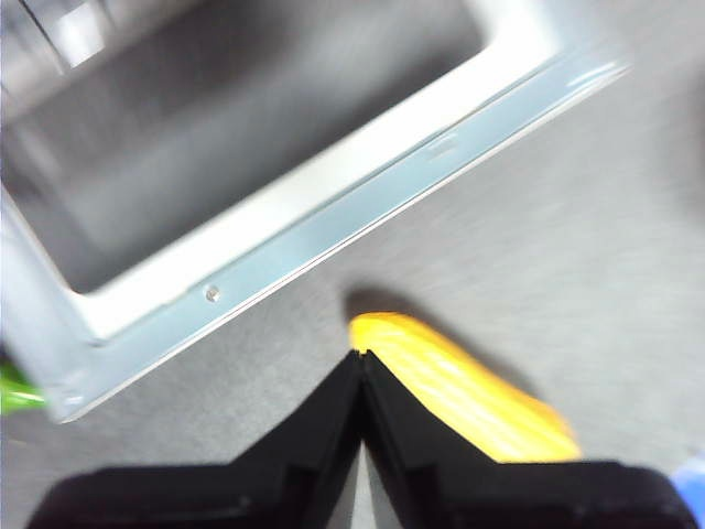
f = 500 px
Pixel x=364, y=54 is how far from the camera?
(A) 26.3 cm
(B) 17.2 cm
A
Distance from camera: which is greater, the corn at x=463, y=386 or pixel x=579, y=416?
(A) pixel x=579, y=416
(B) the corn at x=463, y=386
A
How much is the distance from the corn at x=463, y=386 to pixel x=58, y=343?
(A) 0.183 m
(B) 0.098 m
A
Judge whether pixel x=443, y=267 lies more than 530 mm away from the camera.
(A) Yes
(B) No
B
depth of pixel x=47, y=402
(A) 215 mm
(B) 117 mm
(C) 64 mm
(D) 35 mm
A
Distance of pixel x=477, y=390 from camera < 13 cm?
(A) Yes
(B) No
B
